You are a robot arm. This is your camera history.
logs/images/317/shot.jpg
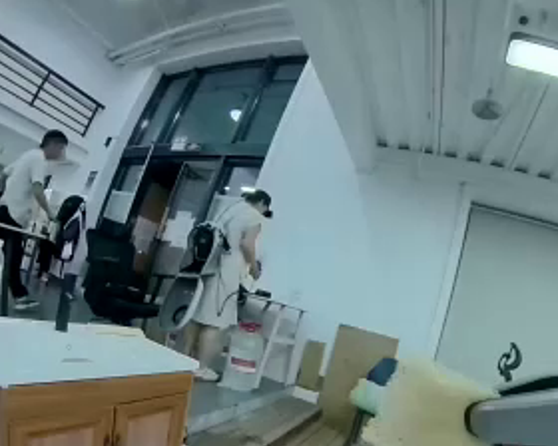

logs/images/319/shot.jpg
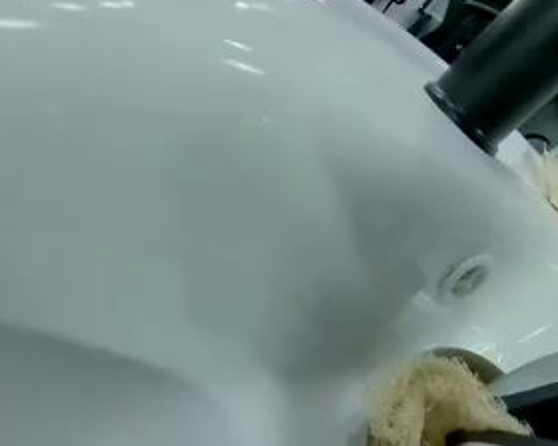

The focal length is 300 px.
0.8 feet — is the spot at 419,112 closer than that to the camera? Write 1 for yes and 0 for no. 1
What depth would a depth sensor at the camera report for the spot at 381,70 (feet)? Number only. 0.4
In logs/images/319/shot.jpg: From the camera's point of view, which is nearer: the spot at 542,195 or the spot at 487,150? spot at 487,150
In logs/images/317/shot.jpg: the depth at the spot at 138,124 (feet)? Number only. 19.9
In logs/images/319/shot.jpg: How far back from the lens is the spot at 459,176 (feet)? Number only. 0.3
